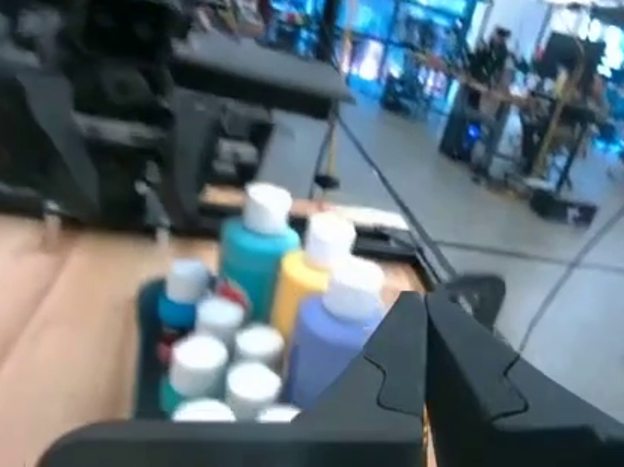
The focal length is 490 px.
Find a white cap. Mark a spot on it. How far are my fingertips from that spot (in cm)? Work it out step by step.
Where the fingertips would meet: pixel (431, 346), depth ≈ 10.9 cm
White cap: pixel (269, 202), depth ≈ 29.5 cm
Ahead = object depth − fingertip depth = 29.5 − 10.9 = 18.6 cm
Right of the fingertips ≈ -8.0 cm
Down from the fingertips ≈ -5.5 cm
Straight-line distance = √(ahead² + right² + down²) = √(18.6² + (-8.0)² + (-5.5)²) = 21.0 cm
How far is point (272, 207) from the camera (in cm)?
29.5
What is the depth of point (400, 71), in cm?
570.6
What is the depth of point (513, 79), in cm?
444.4
